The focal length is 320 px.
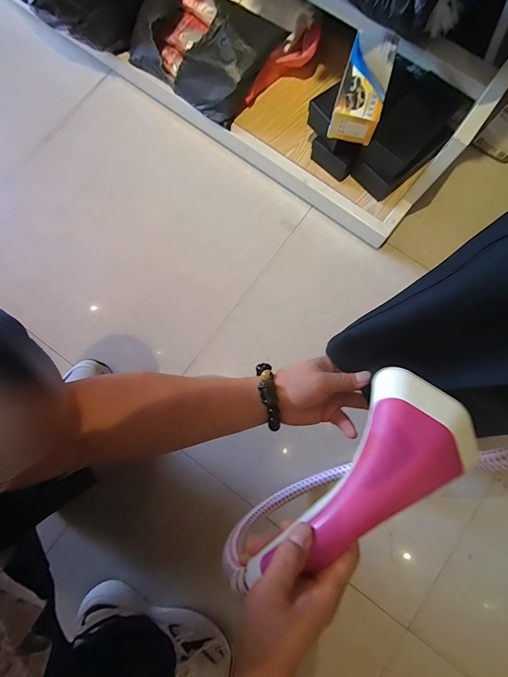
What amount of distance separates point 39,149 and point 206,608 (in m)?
0.967

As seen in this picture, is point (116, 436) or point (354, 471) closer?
point (354, 471)

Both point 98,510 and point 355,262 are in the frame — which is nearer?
point 98,510

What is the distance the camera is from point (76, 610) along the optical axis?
0.522 meters

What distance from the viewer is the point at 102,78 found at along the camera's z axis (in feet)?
2.457

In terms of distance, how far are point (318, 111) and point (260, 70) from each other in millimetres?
163

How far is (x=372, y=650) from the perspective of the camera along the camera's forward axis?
57.0cm

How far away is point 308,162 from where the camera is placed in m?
0.645

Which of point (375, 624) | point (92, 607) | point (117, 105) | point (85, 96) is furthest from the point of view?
point (85, 96)

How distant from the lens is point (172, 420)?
32.7 centimetres

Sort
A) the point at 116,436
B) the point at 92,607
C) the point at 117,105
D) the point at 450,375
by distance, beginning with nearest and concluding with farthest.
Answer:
the point at 450,375
the point at 116,436
the point at 92,607
the point at 117,105

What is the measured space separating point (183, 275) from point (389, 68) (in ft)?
1.662

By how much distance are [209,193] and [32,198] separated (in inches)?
15.81

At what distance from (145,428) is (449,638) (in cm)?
68.1

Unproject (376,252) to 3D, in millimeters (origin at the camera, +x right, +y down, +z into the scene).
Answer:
(254, -178, 663)

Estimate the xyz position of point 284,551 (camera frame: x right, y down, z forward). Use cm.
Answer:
(2.4, 16.7, 25.0)

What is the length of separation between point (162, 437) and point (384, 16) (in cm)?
66.3

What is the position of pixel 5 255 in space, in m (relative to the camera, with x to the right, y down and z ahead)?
(-0.577, -0.193, 0.744)

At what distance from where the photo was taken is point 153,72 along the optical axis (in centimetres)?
68.3

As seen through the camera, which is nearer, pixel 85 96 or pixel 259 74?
pixel 259 74

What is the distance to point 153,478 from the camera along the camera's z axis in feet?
1.899

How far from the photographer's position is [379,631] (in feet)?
1.901

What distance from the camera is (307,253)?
0.675 metres
